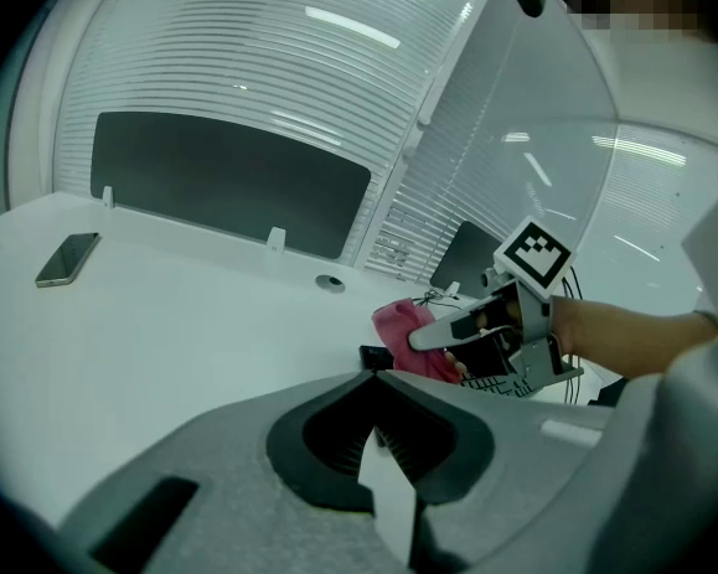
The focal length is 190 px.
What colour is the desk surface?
White

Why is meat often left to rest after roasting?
Resting helps the meat keep more of its juices when it is cut.

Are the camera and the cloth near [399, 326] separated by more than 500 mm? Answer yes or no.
No.

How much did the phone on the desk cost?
Can't tell from the photo

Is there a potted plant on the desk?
No

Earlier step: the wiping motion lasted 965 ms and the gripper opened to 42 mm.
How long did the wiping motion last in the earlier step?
965 ms

